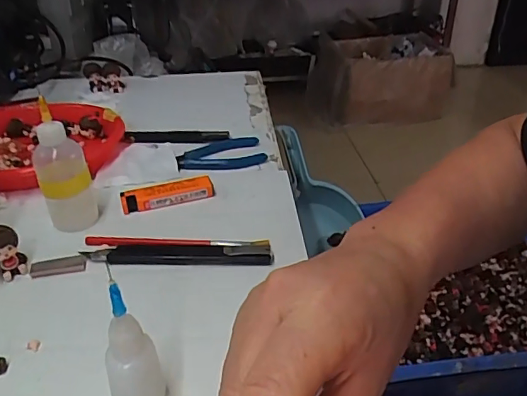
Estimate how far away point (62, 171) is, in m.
0.387
